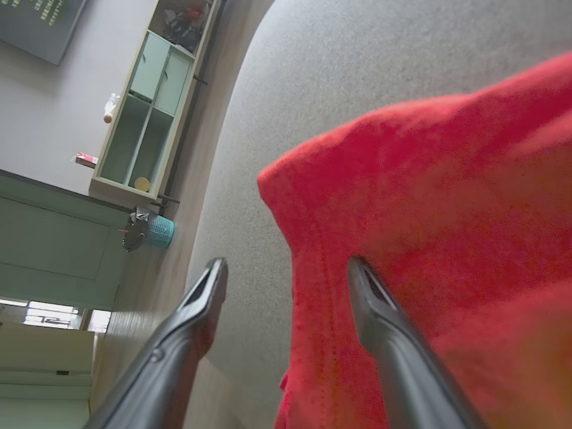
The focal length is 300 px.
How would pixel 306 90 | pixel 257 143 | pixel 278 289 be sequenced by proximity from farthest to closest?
1. pixel 257 143
2. pixel 306 90
3. pixel 278 289

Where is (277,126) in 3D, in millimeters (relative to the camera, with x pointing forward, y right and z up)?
(278, -7, 81)

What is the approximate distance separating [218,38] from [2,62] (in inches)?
61.06

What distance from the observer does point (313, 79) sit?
248mm

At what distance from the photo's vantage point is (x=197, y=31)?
229.2 centimetres

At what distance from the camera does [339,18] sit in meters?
0.244

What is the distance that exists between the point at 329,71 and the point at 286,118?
5.6 centimetres

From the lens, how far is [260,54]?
1.337 feet

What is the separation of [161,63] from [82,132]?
833 mm

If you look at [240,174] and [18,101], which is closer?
[240,174]

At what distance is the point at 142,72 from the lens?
205.5 centimetres

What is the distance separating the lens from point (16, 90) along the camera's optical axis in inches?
79.90

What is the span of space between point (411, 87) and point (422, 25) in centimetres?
4.0

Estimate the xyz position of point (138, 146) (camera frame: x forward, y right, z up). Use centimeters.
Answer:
(221.3, -109.1, 50.0)

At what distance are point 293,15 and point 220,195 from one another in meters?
0.224

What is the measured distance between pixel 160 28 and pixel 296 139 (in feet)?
8.414

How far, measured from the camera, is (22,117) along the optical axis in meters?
2.069

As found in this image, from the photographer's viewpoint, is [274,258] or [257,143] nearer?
[274,258]

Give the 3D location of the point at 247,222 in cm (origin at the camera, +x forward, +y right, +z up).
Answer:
(26.9, -3.4, -0.7)

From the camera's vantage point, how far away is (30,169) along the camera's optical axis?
7.001 feet

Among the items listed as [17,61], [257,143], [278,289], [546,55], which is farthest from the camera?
[17,61]

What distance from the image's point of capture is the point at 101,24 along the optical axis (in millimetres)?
2229

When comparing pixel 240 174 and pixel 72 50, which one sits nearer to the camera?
pixel 240 174
